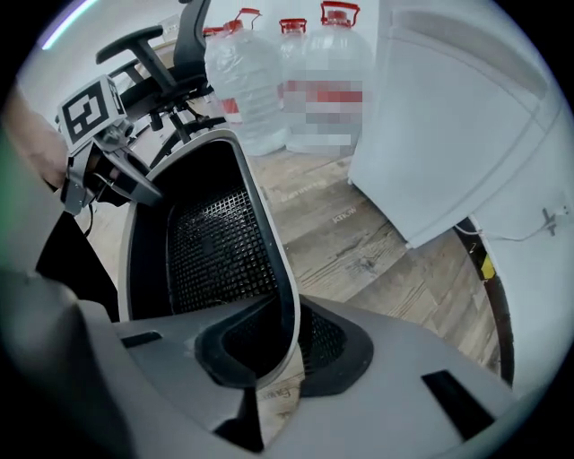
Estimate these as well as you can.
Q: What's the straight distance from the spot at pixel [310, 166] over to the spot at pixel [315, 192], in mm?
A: 131 millimeters
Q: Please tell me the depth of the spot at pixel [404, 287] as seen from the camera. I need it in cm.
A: 27.4 centimeters
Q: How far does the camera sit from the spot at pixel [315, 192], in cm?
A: 42.6 centimeters
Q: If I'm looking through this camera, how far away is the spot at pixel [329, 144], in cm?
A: 48.5 centimeters
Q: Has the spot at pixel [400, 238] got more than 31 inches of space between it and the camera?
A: No
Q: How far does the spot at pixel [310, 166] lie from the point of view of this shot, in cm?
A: 48.1 centimeters
